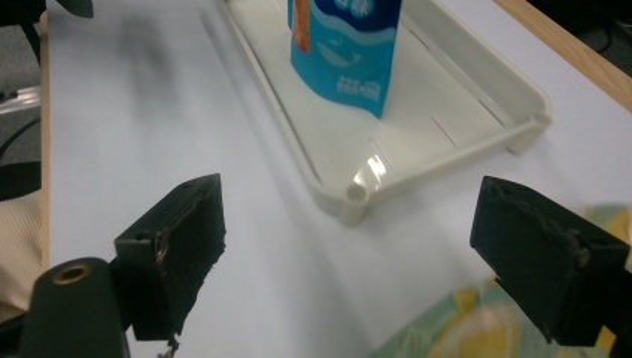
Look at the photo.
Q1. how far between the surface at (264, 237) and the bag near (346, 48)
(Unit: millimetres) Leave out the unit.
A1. 151

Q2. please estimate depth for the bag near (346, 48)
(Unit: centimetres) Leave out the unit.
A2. 24.0

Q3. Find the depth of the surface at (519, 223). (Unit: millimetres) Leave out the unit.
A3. 76

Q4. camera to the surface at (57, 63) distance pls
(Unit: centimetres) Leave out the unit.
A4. 31.6

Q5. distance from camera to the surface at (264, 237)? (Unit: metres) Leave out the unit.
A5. 0.229

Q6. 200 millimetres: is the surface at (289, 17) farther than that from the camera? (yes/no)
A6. Yes.

